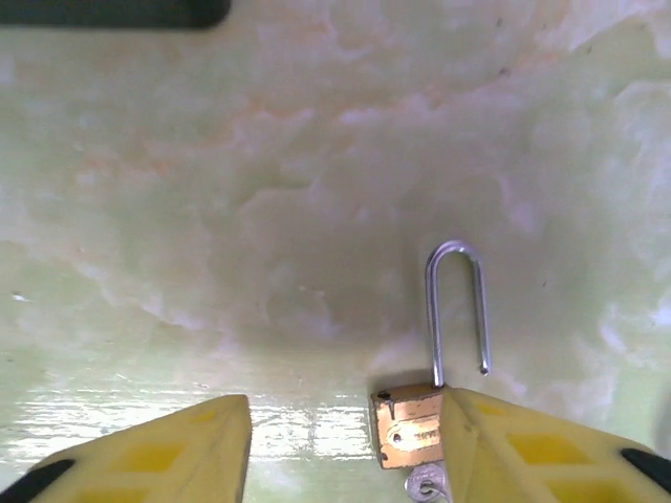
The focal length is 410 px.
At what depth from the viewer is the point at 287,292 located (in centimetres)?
15.2

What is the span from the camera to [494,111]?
15.9 cm

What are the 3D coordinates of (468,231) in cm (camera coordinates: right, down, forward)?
(5.1, -0.8, 15.9)

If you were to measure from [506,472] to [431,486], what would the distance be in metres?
0.119

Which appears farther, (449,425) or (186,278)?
(186,278)

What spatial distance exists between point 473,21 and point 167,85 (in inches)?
4.66

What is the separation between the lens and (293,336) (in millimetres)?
153

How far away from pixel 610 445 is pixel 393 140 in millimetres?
119

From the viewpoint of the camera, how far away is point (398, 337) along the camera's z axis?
0.517ft

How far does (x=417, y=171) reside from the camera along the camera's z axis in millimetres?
156

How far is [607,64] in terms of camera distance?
0.537ft

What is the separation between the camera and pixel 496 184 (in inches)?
6.30

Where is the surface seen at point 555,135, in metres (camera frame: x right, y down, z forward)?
(0.087, -0.047, 0.162)

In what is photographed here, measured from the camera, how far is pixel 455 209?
0.158 meters

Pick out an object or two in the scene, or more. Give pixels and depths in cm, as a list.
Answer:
- small brass padlock [411, 430]: 14.9 cm
- key [428, 484]: 16.0 cm

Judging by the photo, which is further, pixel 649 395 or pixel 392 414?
pixel 649 395

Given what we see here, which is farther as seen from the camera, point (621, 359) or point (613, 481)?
point (621, 359)

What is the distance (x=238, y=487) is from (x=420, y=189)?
11.6 centimetres
